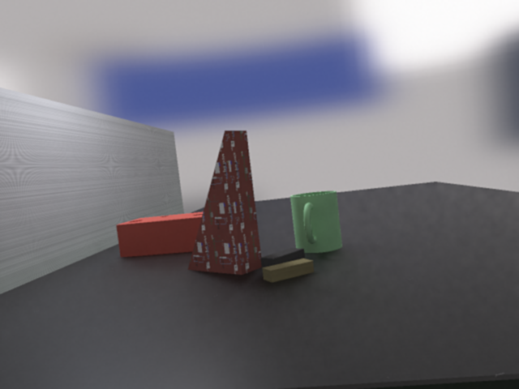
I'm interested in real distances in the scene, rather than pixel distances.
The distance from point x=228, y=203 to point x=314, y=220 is 14.9 centimetres.
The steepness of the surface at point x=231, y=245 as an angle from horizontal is 90°.
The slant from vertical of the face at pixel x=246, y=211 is 0°.
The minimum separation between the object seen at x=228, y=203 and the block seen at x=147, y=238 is 11.5 centimetres.
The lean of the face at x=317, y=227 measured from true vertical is 0°.
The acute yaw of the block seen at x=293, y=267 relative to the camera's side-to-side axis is 27°.
